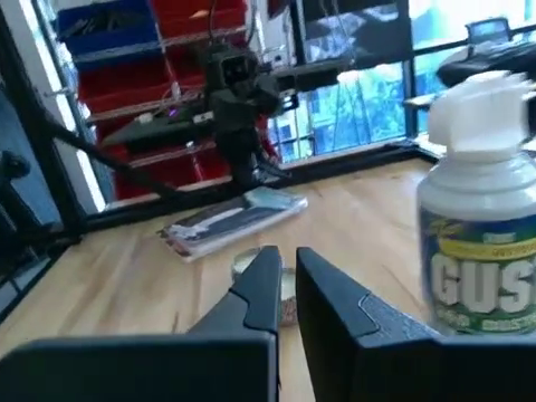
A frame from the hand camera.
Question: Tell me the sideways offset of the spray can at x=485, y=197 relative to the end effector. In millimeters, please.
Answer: 100 mm to the right

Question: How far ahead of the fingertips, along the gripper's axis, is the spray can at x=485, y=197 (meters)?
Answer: 0.070 m

